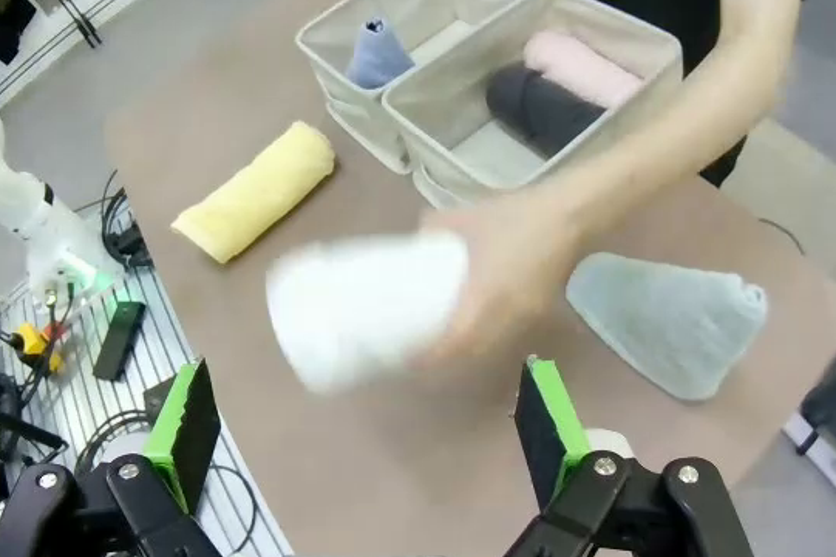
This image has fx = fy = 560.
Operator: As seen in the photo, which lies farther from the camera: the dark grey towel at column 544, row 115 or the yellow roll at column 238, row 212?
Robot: the yellow roll
